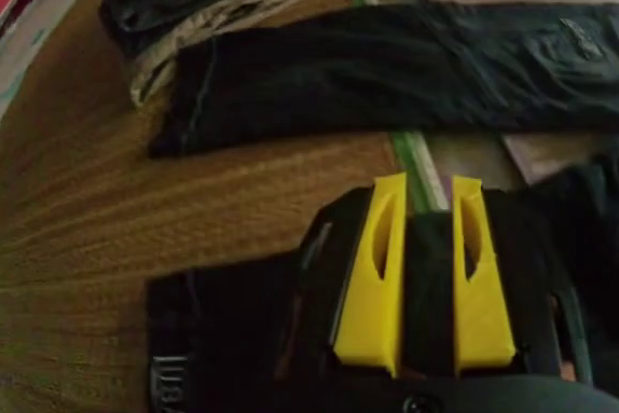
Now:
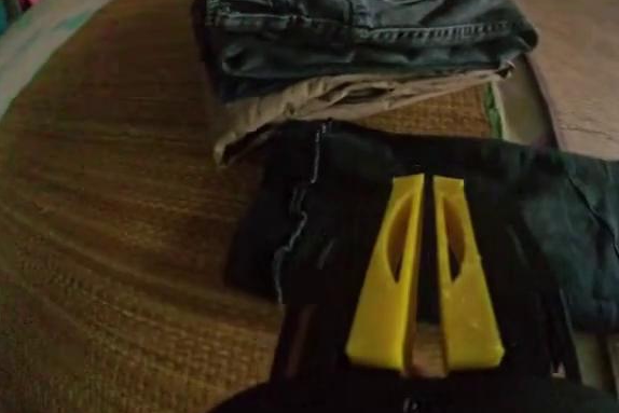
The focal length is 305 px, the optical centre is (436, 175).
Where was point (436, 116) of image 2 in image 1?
[305, 9]
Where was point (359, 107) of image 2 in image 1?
[238, 23]
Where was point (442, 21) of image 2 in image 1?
out of view
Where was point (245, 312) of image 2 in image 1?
[166, 196]
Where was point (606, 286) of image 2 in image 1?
[484, 98]
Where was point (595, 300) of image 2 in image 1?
[479, 107]
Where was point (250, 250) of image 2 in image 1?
[164, 147]
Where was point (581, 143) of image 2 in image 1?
out of view
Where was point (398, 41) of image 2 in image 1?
out of view
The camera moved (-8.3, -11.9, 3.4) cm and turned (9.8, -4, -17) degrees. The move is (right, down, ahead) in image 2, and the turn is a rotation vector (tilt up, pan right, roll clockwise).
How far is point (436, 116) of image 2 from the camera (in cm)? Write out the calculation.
Match in image 1: (305, 9)
Lens distortion: too large to triangulate
Depth ≈ 34.7 cm
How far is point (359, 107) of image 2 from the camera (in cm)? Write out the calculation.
Match in image 1: (238, 23)
Lens distortion: too large to triangulate
Depth ≈ 32.0 cm
